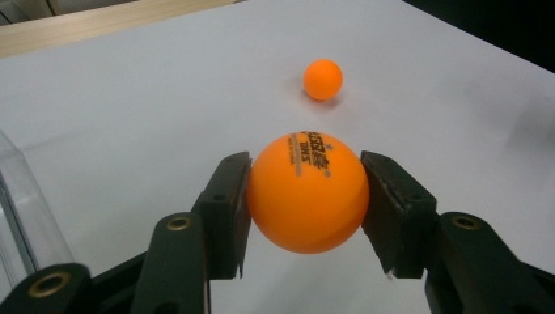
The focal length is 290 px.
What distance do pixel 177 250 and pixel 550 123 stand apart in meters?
0.455

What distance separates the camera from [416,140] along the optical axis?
28.5cm

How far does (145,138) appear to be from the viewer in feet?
0.772

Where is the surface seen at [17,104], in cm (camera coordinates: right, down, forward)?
(-21.5, -4.4, 23.3)

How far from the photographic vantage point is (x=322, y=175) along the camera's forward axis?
6.8cm

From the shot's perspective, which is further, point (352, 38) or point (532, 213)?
point (352, 38)

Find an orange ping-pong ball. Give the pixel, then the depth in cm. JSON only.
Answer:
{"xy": [308, 191], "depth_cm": 6.7}

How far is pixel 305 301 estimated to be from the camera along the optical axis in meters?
0.178

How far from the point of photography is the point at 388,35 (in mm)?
416

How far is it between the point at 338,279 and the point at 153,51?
286 mm

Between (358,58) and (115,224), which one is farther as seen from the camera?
(358,58)

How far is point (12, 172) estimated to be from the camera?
0.648ft

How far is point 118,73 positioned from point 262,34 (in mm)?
177

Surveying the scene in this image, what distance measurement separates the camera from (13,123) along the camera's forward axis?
0.222 m

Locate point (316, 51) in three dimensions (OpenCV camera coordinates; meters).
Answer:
(0.049, -0.133, 0.358)

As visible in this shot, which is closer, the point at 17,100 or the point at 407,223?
the point at 407,223

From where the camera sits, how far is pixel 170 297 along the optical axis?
0.048 meters

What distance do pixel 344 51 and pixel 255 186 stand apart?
34.0 centimetres

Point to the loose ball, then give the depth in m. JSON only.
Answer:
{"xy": [322, 80], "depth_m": 0.273}
